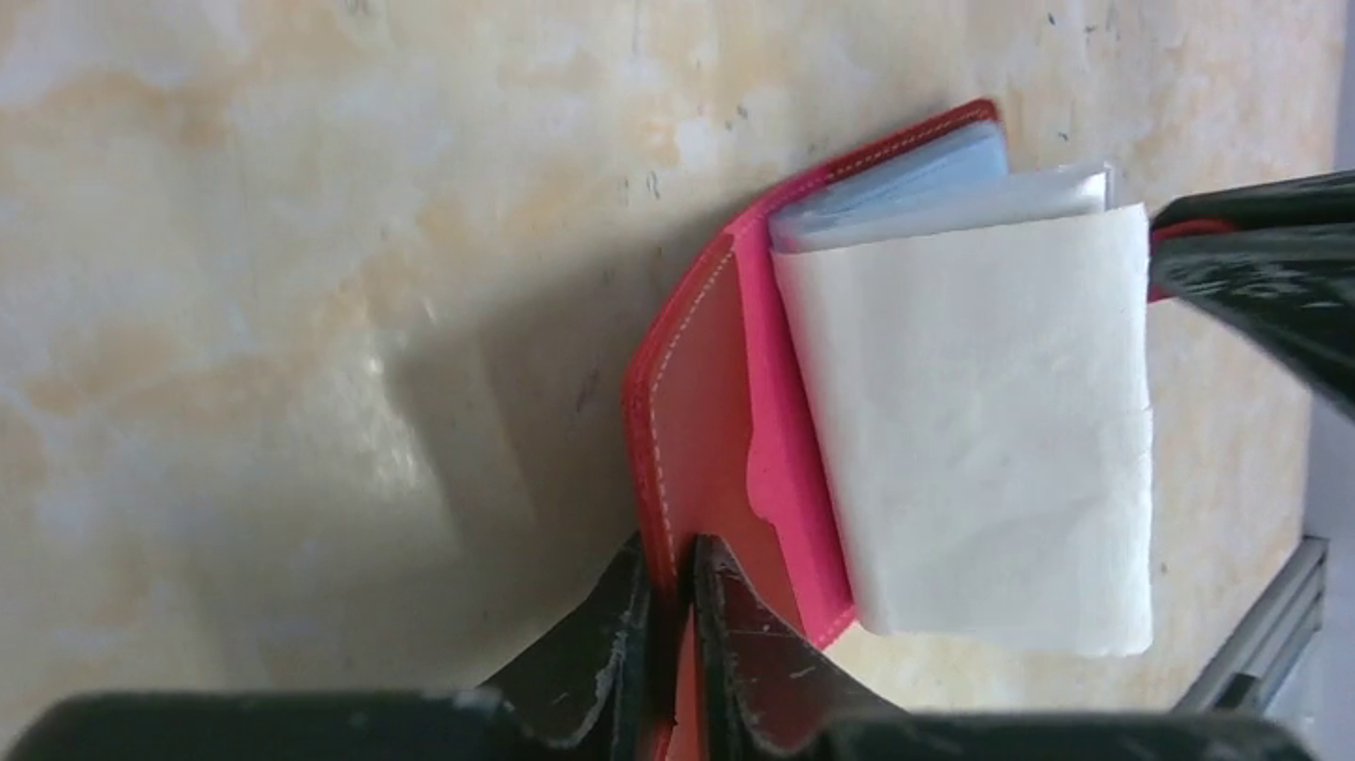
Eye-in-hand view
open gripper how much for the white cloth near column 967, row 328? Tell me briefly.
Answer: Probably around 0.063 metres.
